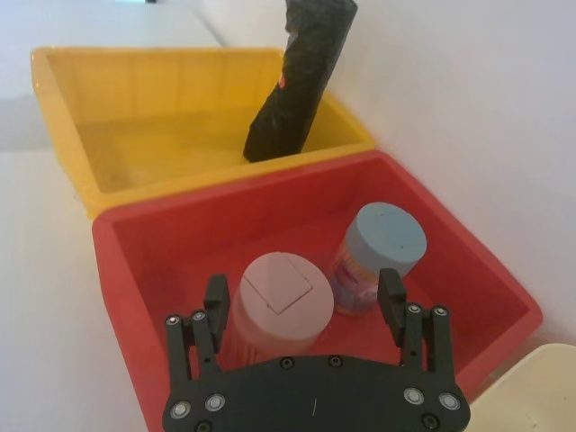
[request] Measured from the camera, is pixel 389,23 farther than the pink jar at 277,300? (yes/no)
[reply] yes
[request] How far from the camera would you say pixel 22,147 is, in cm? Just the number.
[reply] 28.8
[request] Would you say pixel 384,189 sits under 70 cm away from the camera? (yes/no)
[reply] yes
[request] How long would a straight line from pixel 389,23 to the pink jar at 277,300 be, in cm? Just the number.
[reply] 25.1
